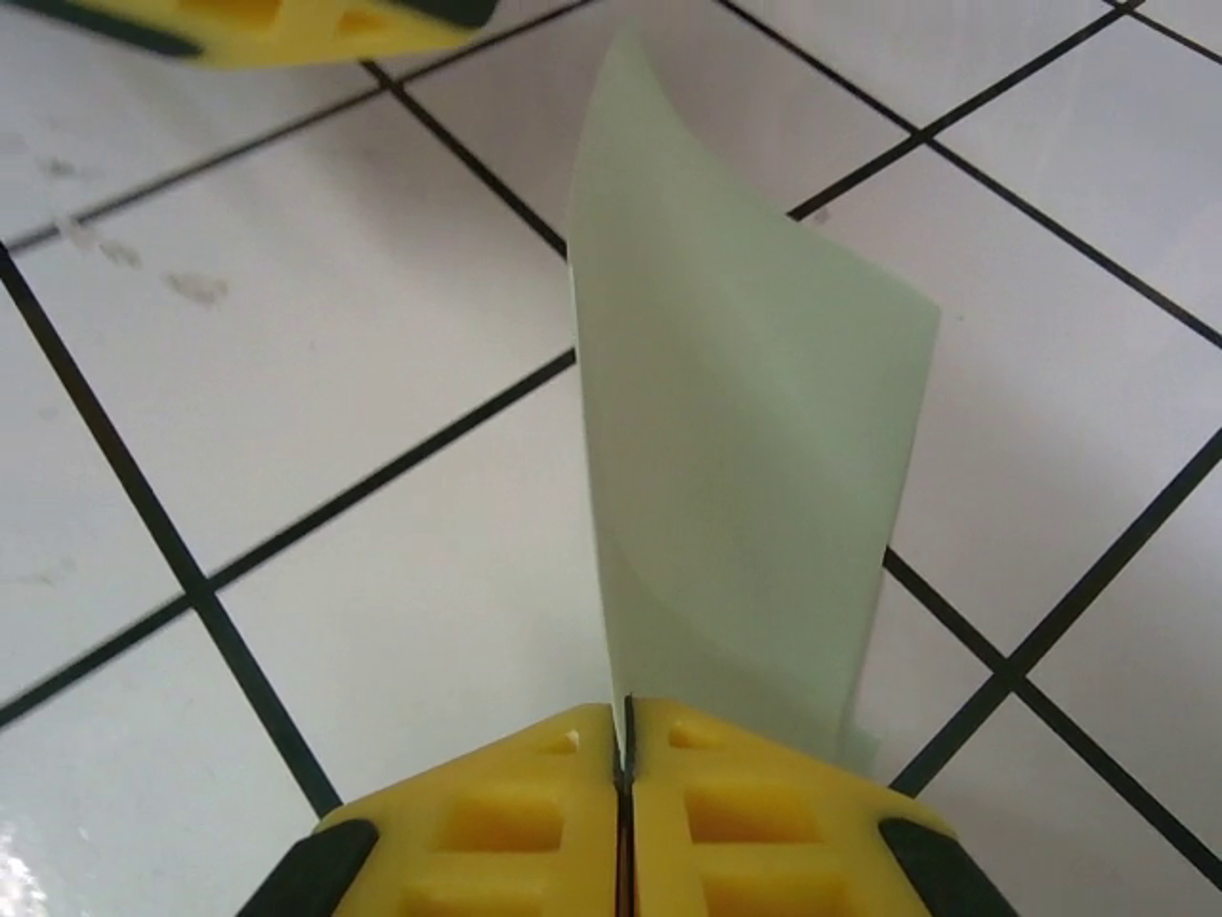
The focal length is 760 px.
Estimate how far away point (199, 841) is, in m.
0.112
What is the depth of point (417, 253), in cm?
17.1
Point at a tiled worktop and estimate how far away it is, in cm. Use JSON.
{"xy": [285, 421], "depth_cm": 14.8}
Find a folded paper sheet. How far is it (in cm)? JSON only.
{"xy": [745, 480], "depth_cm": 14.4}
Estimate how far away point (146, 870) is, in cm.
11.0
